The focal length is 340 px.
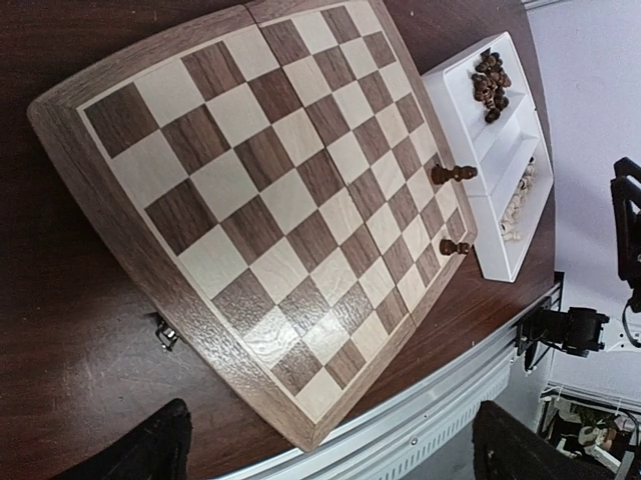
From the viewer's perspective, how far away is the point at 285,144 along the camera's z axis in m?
0.199

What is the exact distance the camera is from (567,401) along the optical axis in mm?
660

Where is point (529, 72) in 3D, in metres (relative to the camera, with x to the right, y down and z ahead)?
(0.418, -0.373, 0.557)

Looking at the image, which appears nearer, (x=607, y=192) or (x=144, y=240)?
(x=144, y=240)

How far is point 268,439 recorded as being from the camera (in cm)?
23.0

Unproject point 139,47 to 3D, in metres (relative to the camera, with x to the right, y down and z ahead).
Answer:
(-0.102, -0.108, 0.138)

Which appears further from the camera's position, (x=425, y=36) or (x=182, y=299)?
(x=425, y=36)

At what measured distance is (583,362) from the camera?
64.4cm

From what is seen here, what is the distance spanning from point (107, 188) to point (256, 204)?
0.084m

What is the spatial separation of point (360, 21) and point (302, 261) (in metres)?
0.199

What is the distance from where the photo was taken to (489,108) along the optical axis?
1.323 ft

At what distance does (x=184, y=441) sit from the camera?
3.45 inches

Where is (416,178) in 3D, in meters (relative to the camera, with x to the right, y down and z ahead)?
(0.073, -0.061, 0.277)

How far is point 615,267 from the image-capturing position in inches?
23.11

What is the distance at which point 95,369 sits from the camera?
6.11 inches

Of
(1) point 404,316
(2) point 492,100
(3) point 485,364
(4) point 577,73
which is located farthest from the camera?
(4) point 577,73

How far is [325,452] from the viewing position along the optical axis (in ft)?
0.867

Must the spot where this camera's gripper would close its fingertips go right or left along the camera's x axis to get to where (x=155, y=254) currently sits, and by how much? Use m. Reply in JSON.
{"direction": "left", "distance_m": 0.090}

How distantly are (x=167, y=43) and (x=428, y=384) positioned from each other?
0.393 m

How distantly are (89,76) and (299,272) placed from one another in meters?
0.168

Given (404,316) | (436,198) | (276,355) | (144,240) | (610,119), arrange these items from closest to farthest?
(144,240), (276,355), (404,316), (436,198), (610,119)

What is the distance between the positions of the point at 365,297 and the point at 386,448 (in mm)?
192

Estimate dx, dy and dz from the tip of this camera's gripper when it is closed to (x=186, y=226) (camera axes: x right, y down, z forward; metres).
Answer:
(-0.076, -0.065, 0.073)

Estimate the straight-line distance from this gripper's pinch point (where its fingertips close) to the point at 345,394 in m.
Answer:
0.159

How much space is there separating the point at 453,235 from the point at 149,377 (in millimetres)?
287

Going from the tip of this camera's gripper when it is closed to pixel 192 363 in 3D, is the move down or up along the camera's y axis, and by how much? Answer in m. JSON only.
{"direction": "down", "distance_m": 0.019}

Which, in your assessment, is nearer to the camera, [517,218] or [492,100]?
[492,100]
